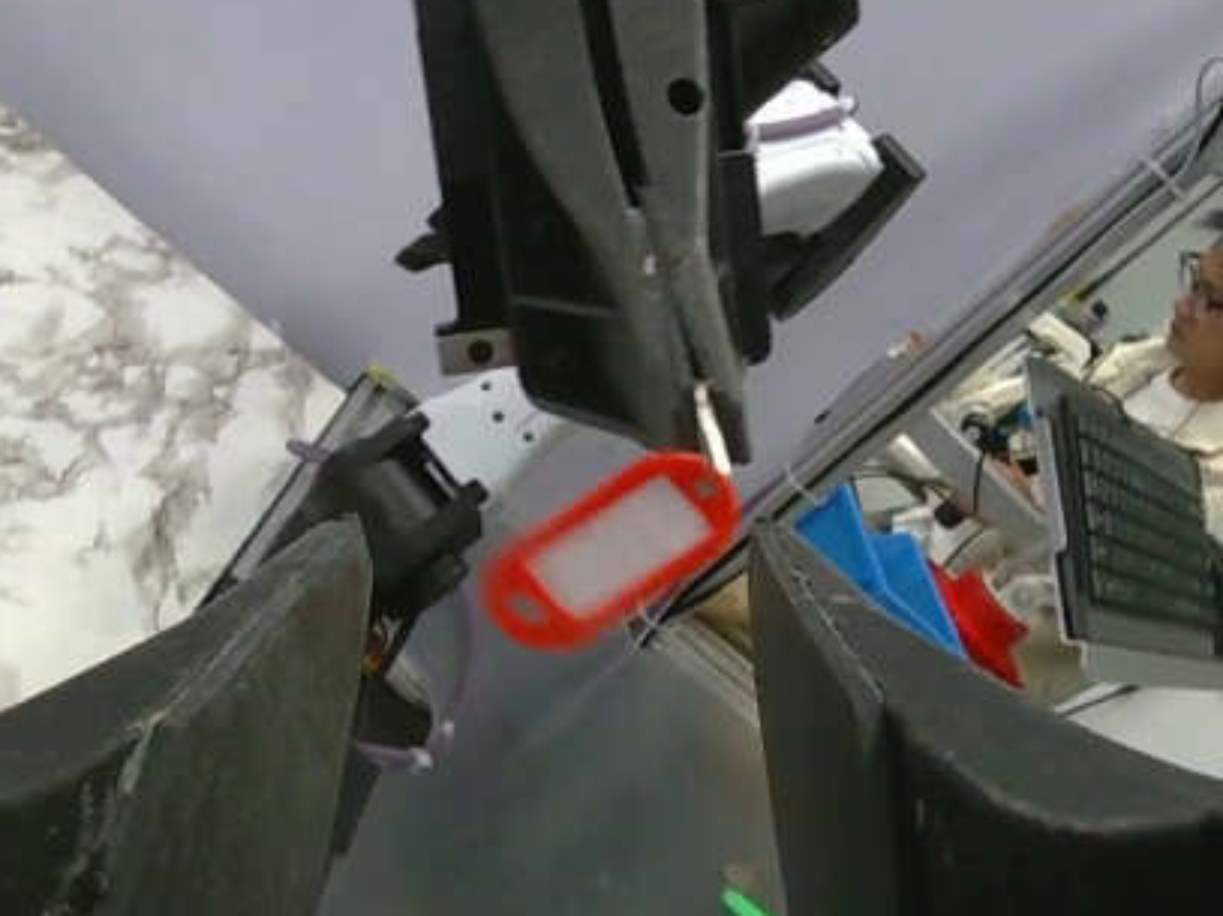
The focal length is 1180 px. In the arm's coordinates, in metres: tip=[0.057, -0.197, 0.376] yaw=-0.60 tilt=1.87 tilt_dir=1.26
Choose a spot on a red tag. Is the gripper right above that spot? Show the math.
Red tag: at (662, 518)
Spot straight below the gripper: below the picture
Gap right in the picture: about 0.027 m
Gap up in the picture: about 0.044 m
Picture right, in the arm's axes = (cos(yaw), sin(yaw)) = (cos(-0.60), sin(-0.60)) = (0.825, -0.565)
Picture up, in the arm's axes = (-sin(yaw), cos(yaw)) = (0.565, 0.825)
Move = gap right * picture right + gap up * picture up = 0.027 * (0.825, -0.565) + 0.044 * (0.565, 0.825) = (0.047, 0.021) m
Target = tip + move = (0.057, -0.197) + (0.047, 0.021) = (0.104, -0.176) m
Distance to move = sqrt(0.047^2 + 0.021^2) = 0.051 m
Lined up (within 0.02 m)? 0.051 >= 0.02, so no
